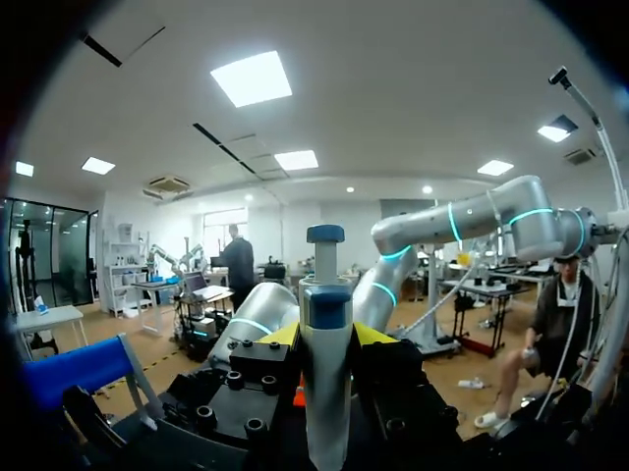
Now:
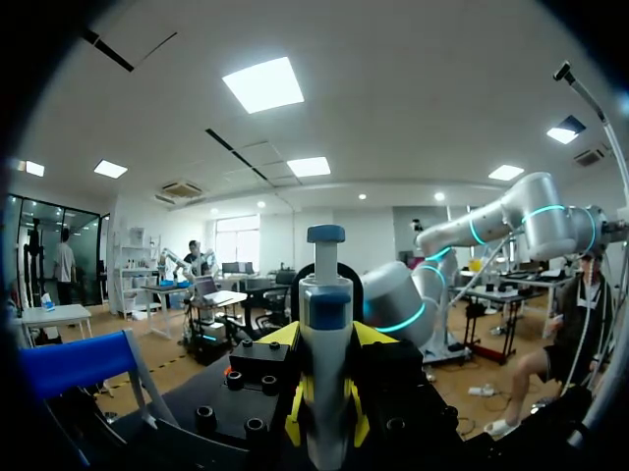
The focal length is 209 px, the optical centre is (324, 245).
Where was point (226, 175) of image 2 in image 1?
[213, 169]
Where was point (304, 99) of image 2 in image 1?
[292, 93]
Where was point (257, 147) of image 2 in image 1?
[244, 141]
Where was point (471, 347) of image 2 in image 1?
[460, 340]
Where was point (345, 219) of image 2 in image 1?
[333, 212]
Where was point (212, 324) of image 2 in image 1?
[202, 319]
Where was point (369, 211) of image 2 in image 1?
[356, 204]
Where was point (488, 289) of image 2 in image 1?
[477, 283]
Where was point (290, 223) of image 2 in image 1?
[278, 216]
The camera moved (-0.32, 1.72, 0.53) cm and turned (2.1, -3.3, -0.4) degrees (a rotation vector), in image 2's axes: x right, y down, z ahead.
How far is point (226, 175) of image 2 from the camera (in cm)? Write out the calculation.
Match in image 1: (213, 169)
Lens distortion: too large to triangulate
Estimated depth ≈ 313.5 cm
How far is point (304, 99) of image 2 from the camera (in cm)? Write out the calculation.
Match in image 1: (292, 93)
Lens distortion: too large to triangulate
Estimated depth ≈ 164.0 cm
